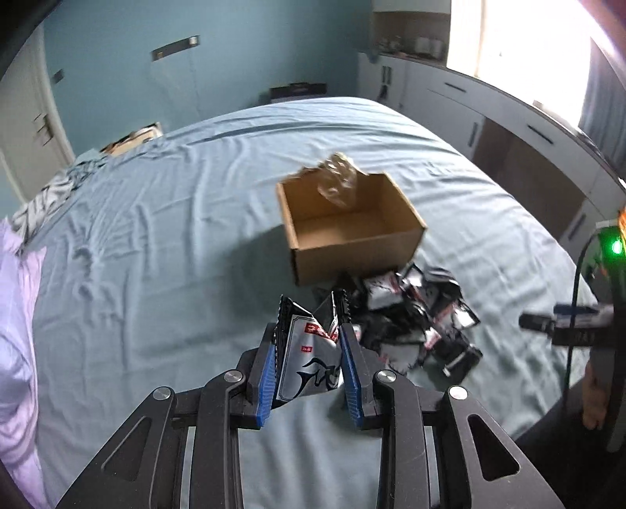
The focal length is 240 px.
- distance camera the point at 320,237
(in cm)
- Approximately 36.1 cm.
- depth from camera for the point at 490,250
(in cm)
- 34.4 cm.
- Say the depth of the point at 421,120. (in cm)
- The depth is 113.1 cm.
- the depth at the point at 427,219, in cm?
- 39.0 cm or so.
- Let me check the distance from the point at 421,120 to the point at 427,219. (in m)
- Estimated: 1.170 m.
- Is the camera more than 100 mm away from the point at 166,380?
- Yep.
